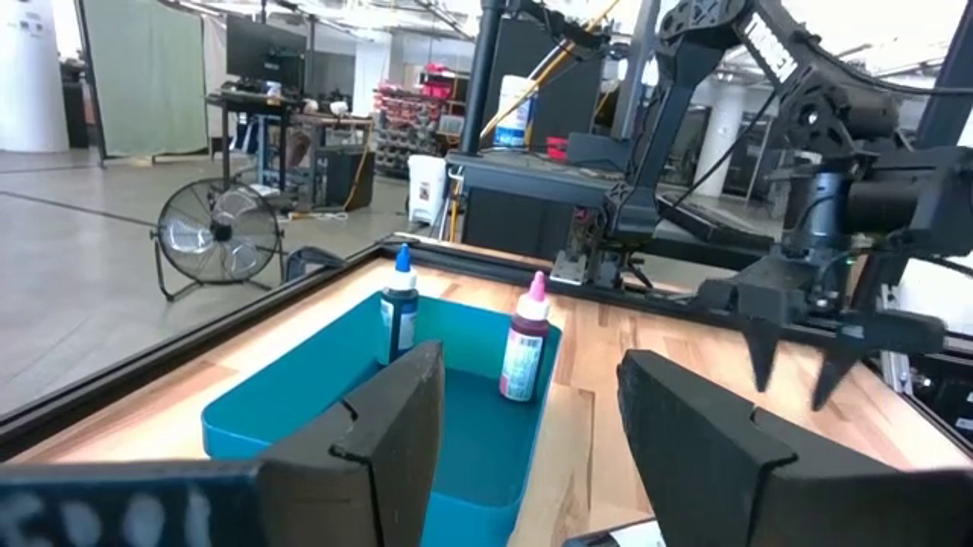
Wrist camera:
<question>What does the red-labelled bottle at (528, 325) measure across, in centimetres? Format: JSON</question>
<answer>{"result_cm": 3.2}</answer>
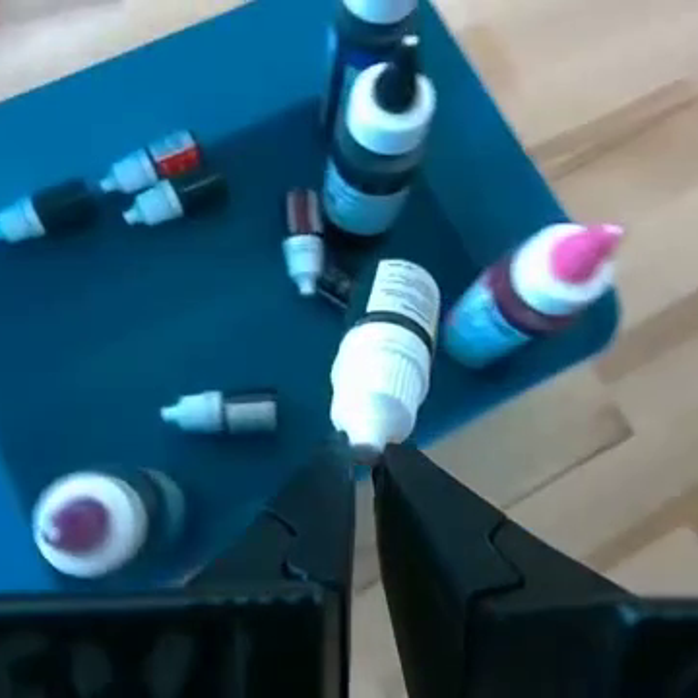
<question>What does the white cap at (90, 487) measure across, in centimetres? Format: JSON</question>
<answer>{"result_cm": 3.2}</answer>
